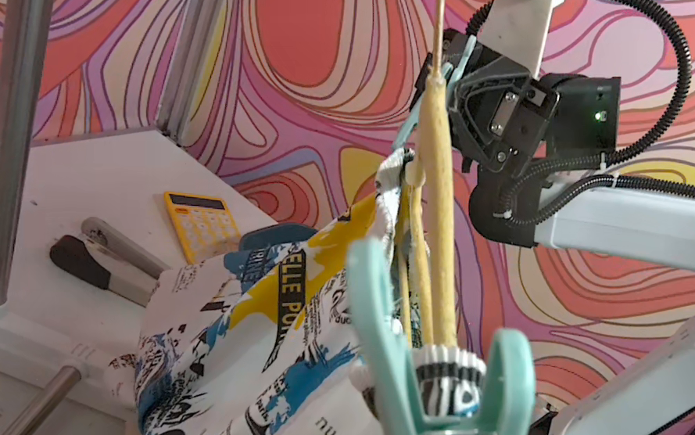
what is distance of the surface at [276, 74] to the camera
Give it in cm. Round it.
93
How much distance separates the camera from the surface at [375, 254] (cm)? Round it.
9
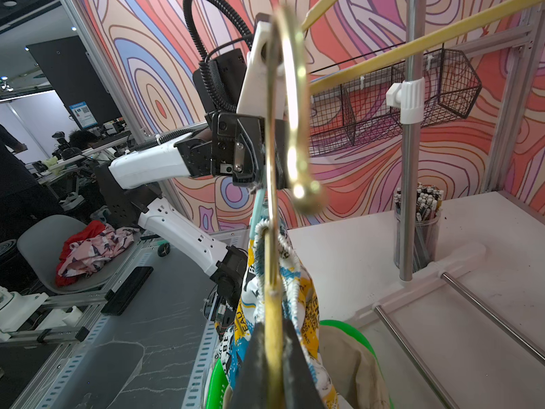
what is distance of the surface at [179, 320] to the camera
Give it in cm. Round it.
60
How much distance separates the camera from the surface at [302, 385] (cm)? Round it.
6
